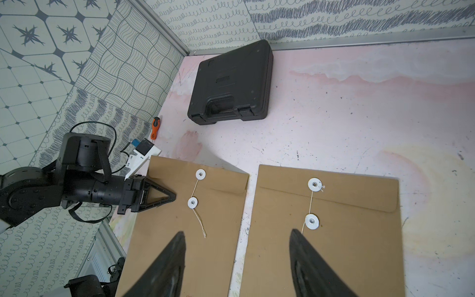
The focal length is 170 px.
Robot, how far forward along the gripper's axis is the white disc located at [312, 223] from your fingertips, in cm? The white disc located at [312, 223] is 14.9 cm ahead.
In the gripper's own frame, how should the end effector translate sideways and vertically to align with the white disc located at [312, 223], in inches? The sideways and vertical offset from the gripper's axis to the white disc located at [312, 223] is 5.4 in to the right and 6.4 in down.
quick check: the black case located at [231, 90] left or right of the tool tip From what I can see, left.
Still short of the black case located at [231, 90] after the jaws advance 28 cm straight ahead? Yes
